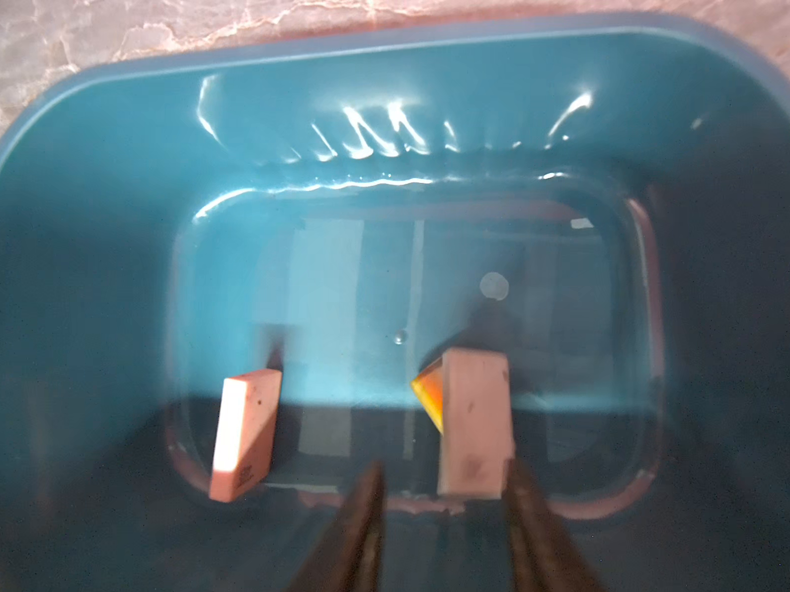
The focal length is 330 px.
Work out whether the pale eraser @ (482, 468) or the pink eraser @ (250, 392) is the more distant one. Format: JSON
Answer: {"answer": "pink eraser"}
